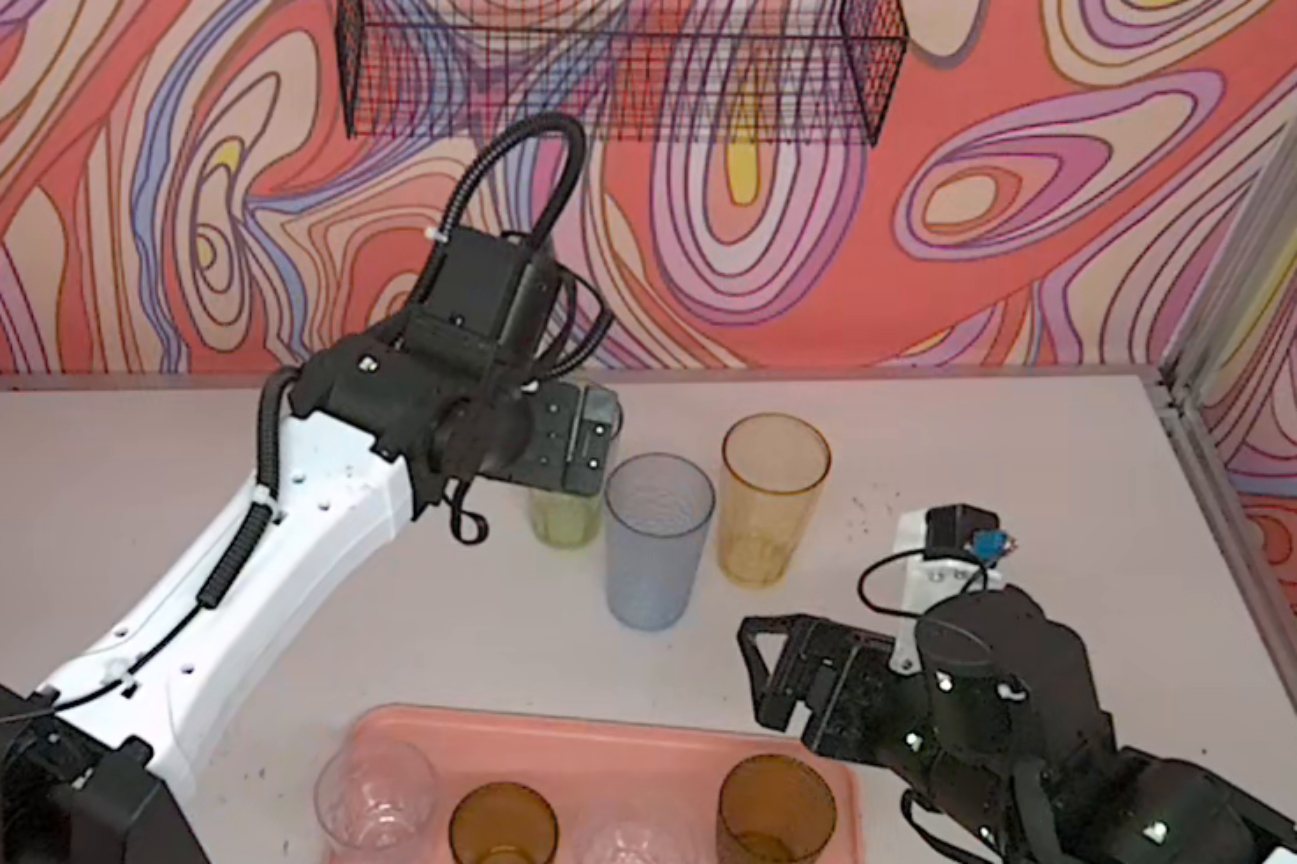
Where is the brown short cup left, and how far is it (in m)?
(504, 829), 0.872 m
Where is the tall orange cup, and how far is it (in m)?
(773, 465), 0.989 m
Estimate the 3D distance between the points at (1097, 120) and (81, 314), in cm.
90.9
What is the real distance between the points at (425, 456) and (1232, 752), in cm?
73.5
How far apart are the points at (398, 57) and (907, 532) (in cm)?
58.2
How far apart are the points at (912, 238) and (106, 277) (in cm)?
73.2
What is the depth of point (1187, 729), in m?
1.00
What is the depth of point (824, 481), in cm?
98.3
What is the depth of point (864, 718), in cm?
67.8
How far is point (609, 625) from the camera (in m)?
1.06
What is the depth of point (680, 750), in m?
0.99
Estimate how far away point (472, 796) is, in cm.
86.8
